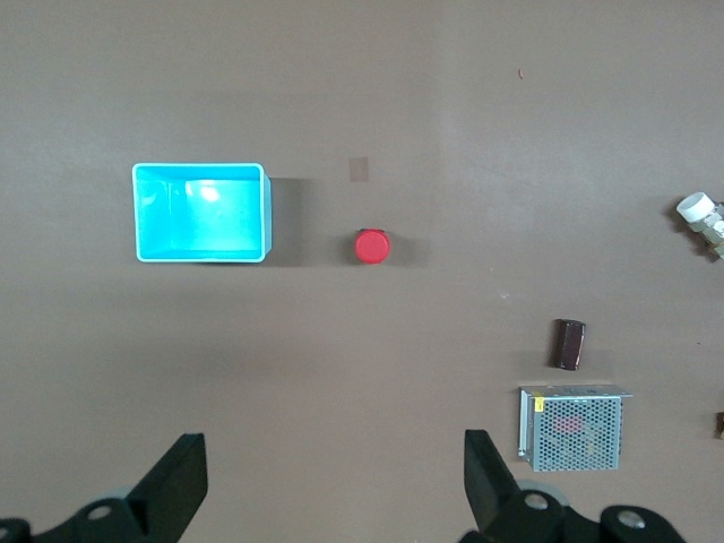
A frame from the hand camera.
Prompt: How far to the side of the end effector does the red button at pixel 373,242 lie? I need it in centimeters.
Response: right by 1.9 cm

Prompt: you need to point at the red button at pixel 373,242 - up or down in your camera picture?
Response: up

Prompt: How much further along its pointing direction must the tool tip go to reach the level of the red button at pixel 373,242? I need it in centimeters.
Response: approximately 32.6 cm

